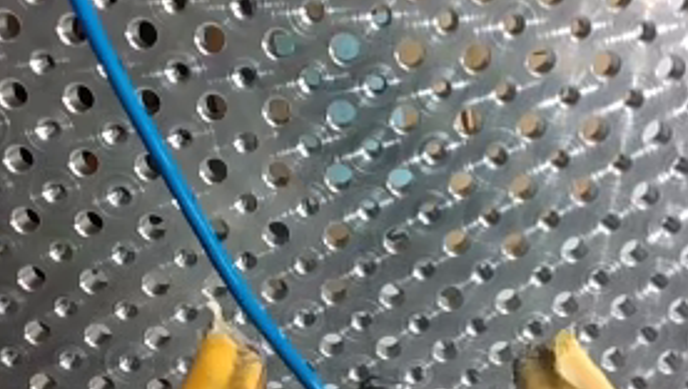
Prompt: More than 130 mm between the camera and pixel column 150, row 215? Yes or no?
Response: yes

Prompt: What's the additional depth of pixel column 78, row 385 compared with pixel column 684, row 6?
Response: 39 mm

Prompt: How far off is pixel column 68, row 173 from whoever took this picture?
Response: 245 mm

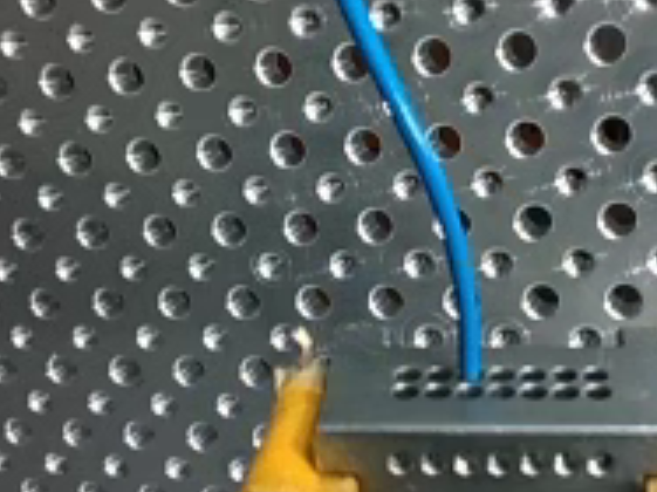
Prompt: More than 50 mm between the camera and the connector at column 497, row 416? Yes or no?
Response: yes

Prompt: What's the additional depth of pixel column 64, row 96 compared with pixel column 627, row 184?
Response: 51 mm

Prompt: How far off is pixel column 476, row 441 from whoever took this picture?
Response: 123 mm

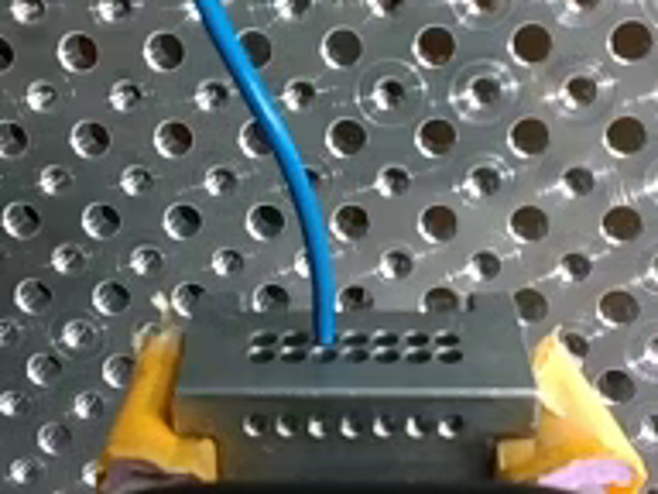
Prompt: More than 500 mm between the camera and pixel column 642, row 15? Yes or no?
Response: no

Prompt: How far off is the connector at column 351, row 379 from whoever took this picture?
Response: 126 mm

